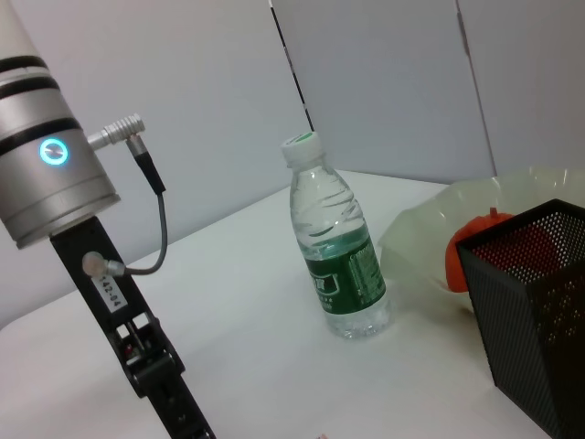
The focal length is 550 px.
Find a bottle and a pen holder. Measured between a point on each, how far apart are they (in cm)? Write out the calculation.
Bottle: pixel (337, 248), depth ≈ 44.2 cm
Pen holder: pixel (535, 312), depth ≈ 27.7 cm
Offset across the image ≈ 8.9 cm
Depth offset = 44.2 - 27.7 = 16.5 cm
Distance = √(offset across the image² + depth offset²) = √(8.9² + 16.5²) = 18.7 cm
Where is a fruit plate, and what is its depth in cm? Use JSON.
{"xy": [425, 230], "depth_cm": 54.1}
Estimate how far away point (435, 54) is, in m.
0.67
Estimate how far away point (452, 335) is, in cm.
44.0
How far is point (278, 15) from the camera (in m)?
0.93
